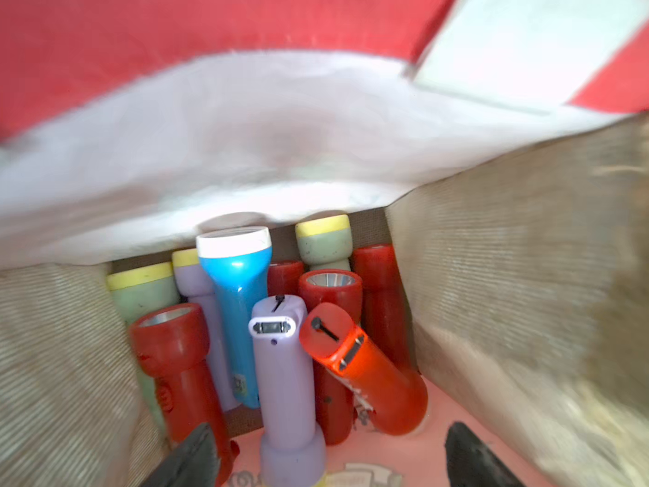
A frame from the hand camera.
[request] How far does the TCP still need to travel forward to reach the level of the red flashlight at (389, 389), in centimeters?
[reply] 7.9 centimeters
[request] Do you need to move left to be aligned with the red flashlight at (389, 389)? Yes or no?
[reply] no
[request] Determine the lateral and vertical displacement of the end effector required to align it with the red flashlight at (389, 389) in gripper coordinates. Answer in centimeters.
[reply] 3.8 centimeters to the right, 7.1 centimeters down
